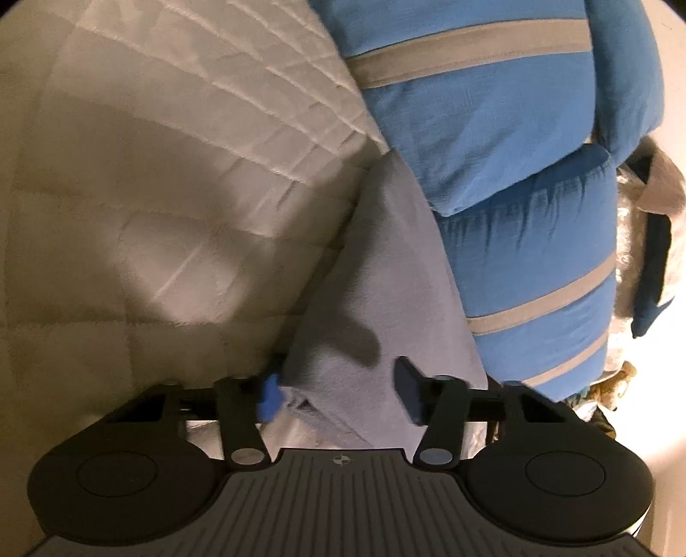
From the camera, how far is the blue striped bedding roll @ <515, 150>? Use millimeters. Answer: 305
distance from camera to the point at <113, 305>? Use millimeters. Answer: 86
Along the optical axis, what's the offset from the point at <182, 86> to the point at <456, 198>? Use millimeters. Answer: 234
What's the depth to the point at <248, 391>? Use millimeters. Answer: 98
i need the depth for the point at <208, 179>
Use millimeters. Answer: 127
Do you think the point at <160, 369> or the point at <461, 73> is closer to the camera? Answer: point at <160, 369>
